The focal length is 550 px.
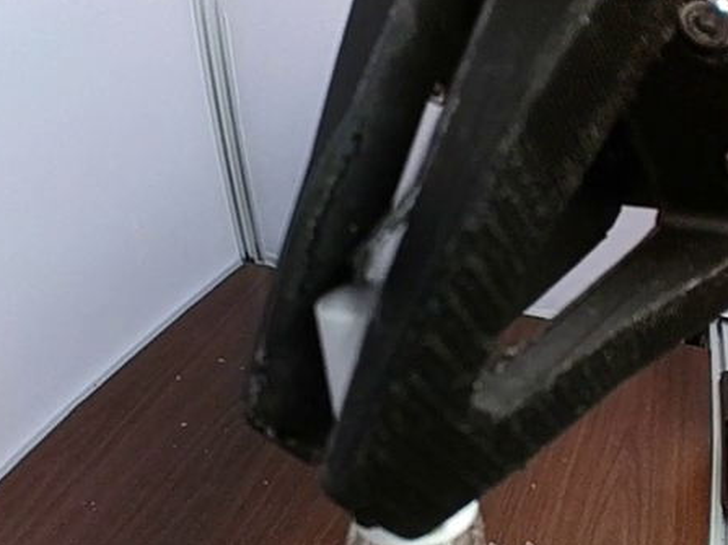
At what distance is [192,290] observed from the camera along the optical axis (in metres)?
0.828

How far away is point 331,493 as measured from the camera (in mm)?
55

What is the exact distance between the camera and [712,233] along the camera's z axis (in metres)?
0.067

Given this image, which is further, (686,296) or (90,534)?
(90,534)

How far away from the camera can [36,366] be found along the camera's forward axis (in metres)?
0.587

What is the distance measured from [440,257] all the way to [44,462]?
652mm

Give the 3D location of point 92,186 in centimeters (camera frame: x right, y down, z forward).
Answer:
(-34.7, -11.3, 63.9)

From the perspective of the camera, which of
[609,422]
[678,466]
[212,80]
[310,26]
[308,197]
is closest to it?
[308,197]

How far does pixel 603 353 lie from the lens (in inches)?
2.31

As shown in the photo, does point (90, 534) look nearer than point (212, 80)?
Yes

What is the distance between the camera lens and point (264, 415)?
0.065m

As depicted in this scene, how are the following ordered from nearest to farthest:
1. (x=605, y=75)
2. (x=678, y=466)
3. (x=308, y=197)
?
(x=605, y=75) < (x=308, y=197) < (x=678, y=466)

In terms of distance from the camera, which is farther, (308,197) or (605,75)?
(308,197)

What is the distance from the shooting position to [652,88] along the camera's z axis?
61 mm

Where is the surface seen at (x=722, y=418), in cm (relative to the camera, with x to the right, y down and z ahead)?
(37.7, 15.1, 47.7)

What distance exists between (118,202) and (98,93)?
0.147 meters

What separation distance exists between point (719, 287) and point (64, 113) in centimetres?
69.5

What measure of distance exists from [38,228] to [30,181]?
5.7 cm

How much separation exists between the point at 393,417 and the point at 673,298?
0.039 m

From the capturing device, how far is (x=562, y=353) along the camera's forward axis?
59 millimetres

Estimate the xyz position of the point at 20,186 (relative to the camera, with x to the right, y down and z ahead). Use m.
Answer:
(-0.398, -0.104, 0.547)

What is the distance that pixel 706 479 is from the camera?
0.421 meters

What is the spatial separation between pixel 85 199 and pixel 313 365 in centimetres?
67.4
